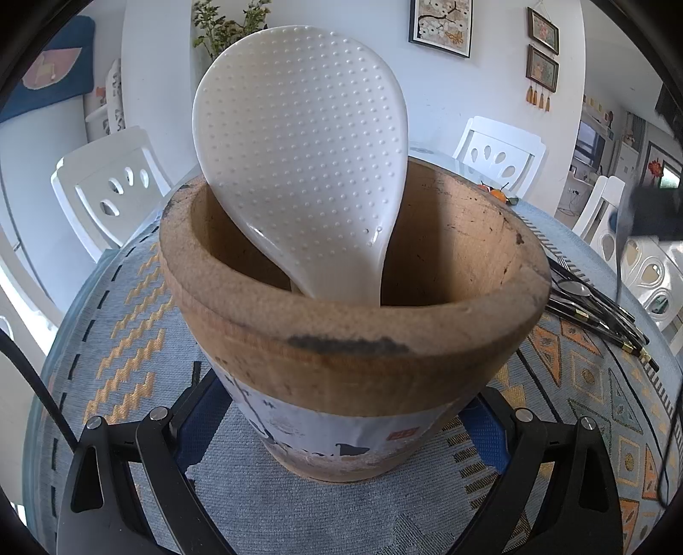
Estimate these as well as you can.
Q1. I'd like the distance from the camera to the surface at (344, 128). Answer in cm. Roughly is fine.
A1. 7 cm

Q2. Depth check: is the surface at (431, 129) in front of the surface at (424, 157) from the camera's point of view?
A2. no

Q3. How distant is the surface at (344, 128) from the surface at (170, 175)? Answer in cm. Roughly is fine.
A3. 81 cm

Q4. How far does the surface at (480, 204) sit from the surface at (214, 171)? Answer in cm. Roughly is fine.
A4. 8 cm

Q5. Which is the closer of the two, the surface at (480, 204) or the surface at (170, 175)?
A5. the surface at (480, 204)

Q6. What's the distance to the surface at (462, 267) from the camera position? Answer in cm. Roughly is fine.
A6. 8 cm

